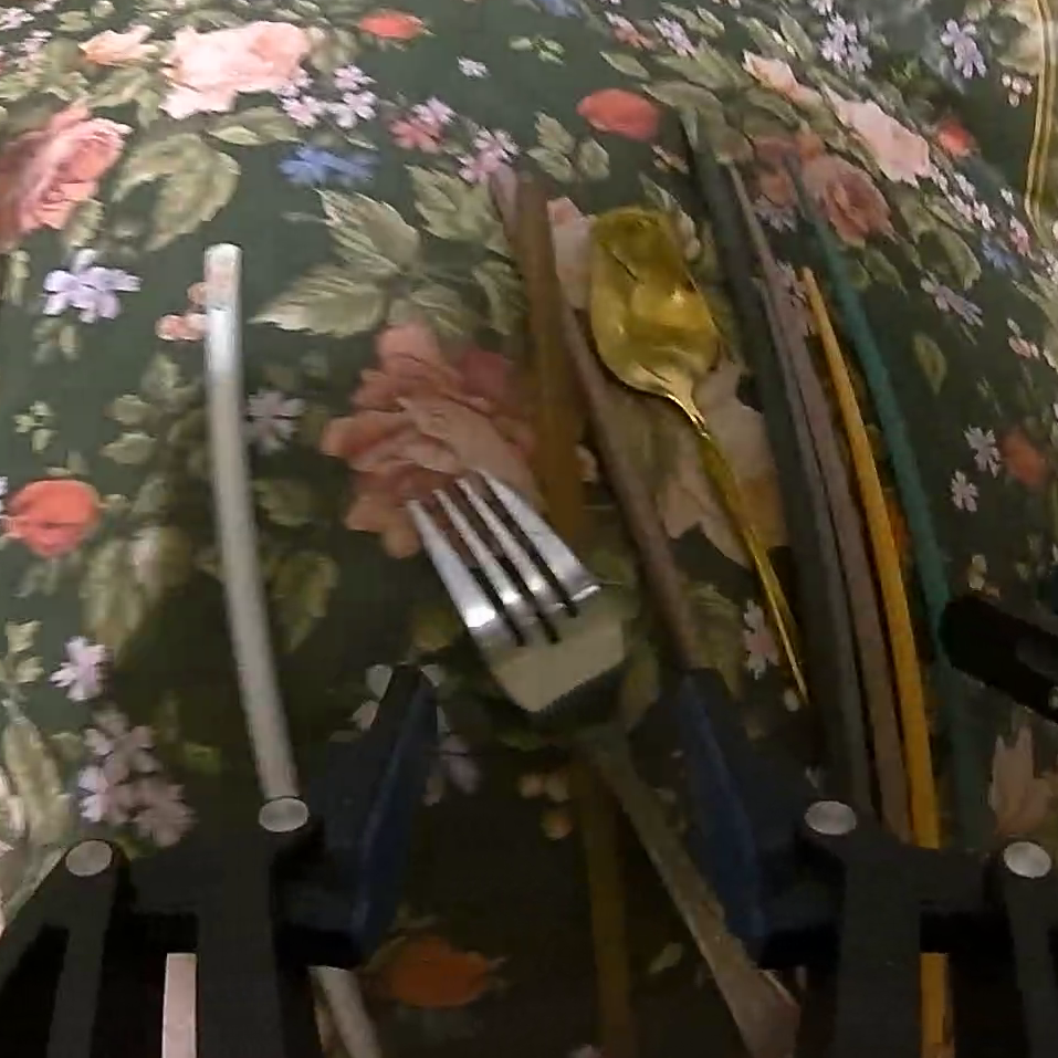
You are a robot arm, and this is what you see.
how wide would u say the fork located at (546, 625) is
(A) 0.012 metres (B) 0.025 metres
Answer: (B) 0.025 metres
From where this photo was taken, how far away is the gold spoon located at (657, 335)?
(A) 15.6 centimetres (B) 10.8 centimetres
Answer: (A) 15.6 centimetres
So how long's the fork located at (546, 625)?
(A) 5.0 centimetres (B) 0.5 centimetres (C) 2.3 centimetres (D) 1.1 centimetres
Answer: (A) 5.0 centimetres
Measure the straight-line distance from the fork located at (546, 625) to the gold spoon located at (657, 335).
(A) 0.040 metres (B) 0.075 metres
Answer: (B) 0.075 metres
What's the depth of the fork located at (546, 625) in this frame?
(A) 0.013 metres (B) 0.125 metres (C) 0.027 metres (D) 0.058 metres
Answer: (B) 0.125 metres
